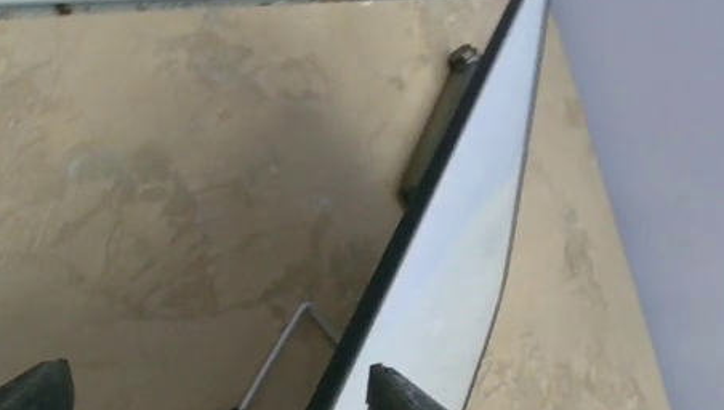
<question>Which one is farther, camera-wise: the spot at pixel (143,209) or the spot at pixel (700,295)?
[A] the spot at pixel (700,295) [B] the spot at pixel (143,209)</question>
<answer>A</answer>
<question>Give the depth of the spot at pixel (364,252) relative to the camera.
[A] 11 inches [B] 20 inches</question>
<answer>B</answer>
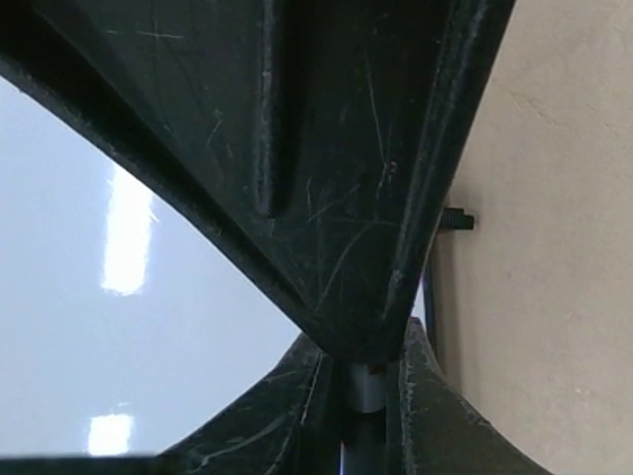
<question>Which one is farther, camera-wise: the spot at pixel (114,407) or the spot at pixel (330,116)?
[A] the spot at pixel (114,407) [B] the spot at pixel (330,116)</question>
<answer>A</answer>
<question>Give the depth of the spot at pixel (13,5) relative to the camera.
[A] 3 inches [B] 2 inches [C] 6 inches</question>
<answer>A</answer>
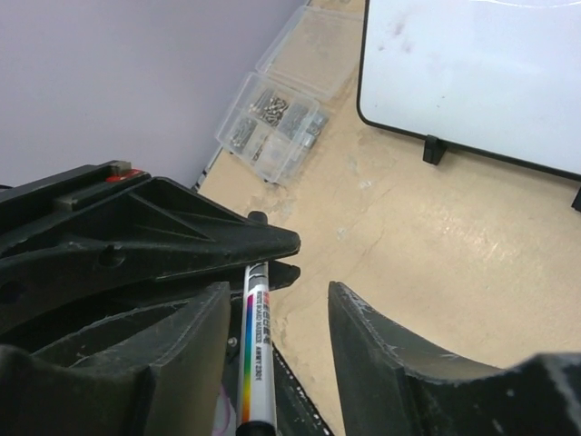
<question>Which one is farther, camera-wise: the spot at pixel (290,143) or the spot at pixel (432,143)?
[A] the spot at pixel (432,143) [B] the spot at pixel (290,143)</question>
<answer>B</answer>
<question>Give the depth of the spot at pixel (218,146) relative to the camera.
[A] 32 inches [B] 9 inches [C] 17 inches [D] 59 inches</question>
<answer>A</answer>
